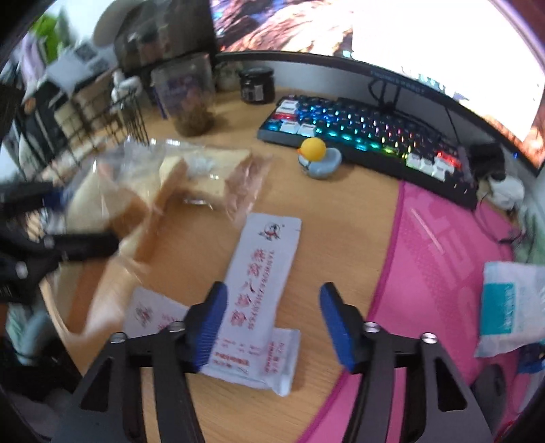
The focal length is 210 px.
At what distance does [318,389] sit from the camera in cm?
11.5

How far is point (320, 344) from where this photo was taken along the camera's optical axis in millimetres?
134

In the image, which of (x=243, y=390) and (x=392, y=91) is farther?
(x=392, y=91)

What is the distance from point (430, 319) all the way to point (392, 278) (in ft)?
0.179

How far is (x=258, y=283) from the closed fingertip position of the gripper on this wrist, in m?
0.025

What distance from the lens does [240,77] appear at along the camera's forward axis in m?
0.304

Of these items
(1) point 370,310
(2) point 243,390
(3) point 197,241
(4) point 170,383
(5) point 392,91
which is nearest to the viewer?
(4) point 170,383

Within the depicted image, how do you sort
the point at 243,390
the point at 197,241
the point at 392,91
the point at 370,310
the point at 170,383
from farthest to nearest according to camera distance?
the point at 392,91 > the point at 197,241 > the point at 370,310 > the point at 243,390 > the point at 170,383

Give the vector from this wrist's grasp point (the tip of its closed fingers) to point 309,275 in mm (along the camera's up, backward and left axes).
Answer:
(-1, -35, -29)

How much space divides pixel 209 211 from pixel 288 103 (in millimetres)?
204

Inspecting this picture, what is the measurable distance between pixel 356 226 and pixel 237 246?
0.364 ft

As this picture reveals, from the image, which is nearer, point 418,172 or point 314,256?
point 314,256

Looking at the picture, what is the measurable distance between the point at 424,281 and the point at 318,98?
282mm

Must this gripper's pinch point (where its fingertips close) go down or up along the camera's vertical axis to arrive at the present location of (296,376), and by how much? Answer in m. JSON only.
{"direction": "down", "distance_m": 0.069}

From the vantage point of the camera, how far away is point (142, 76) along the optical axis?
1.096 ft

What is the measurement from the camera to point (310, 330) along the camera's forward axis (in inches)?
5.55

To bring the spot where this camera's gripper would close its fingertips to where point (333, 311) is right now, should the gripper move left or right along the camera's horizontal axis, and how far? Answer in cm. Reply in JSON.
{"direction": "right", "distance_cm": 2.8}

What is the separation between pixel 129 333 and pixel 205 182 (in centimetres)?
16.4

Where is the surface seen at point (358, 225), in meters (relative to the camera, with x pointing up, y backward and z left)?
(0.003, -0.187, -0.082)

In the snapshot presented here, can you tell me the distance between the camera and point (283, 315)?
14.8 centimetres

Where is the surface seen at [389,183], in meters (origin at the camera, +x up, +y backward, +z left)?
(0.054, -0.216, -0.138)

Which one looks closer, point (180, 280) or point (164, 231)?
point (180, 280)

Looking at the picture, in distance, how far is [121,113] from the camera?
0.307 metres

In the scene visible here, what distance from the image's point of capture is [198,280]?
166 millimetres

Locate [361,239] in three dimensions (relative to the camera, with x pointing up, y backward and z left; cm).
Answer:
(-1.0, -17.9, -8.1)

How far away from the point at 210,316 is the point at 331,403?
0.367ft

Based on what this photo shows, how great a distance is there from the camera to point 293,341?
0.430 feet
